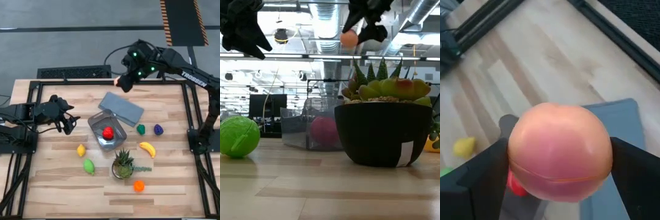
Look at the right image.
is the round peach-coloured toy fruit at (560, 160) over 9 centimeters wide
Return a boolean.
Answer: False
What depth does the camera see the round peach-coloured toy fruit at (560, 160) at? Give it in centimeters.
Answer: About 8.2 centimeters
